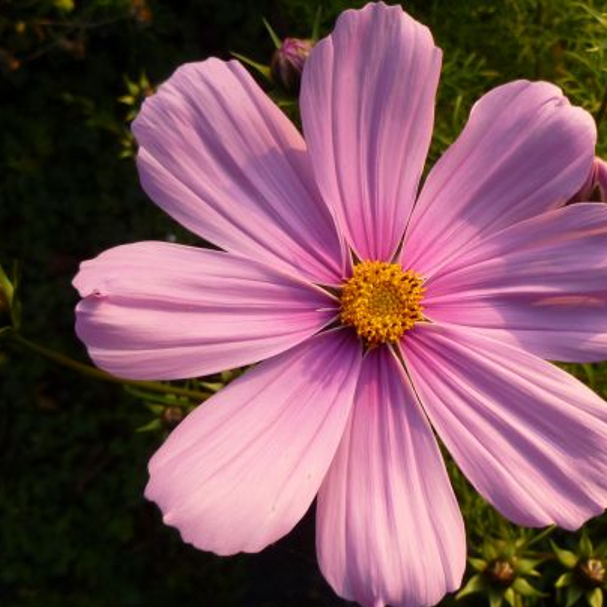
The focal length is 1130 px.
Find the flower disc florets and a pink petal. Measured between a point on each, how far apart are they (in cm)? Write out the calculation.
Flower disc florets: pixel (380, 302), depth ≈ 16.2 cm
Pink petal: pixel (389, 502), depth ≈ 15.2 cm
Difference in the image plane ≈ 2.7 cm
Depth difference = 16.2 - 15.2 = 1.0 cm
Total distance = √(difference in the image plane² + depth difference²) = √(2.7² + 1.0²) = 2.9 cm
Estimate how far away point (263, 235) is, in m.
0.16
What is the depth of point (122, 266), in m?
0.15
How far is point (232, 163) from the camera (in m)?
0.15
